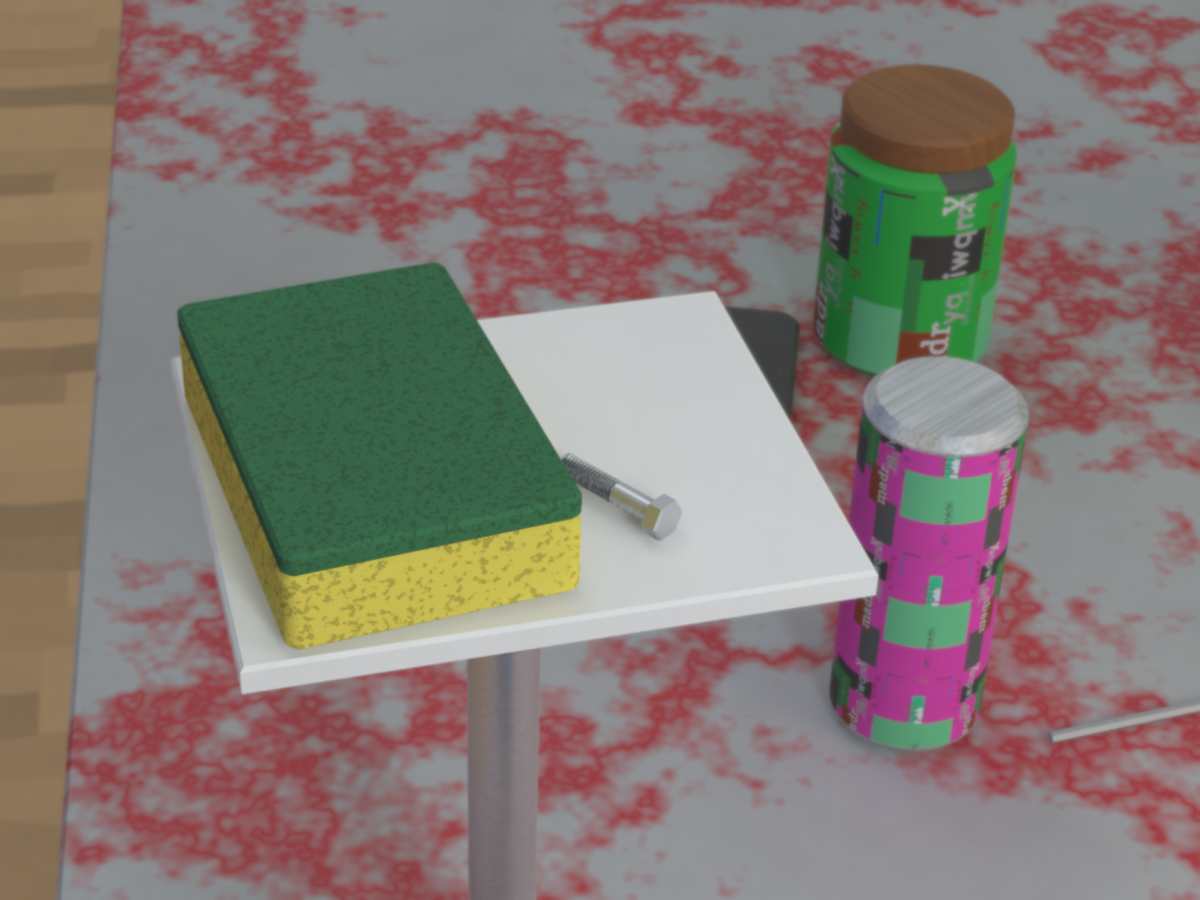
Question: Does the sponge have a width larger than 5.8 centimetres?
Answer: Yes.

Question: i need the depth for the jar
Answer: 94.2 centimetres from the camera.

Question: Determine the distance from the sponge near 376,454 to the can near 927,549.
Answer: roughly 27.4 centimetres

